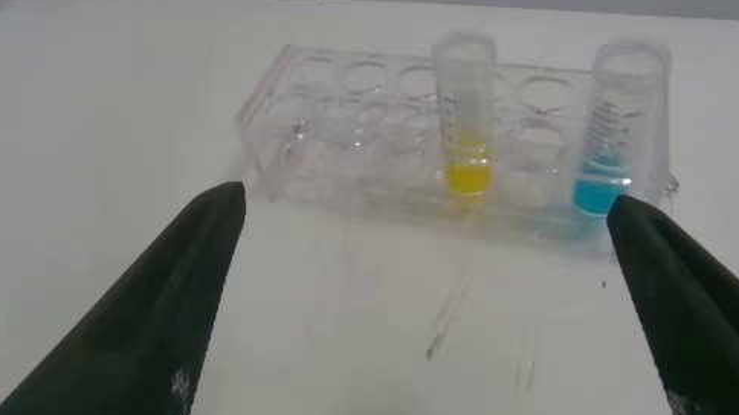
Operator: Along the viewing direction, how far away is the yellow tube @ x=466, y=115?
Robot: Close to 0.262 m.
Operator: Depth reading at the spot at x=509, y=112?
Robot: Approximately 0.365 m.
Operator: does the rack @ x=358, y=130 sit further than 0.2 m away from the lens
Robot: yes
Operator: How far does the camera sit from the spot at x=445, y=362?
Robot: Close to 0.265 m.
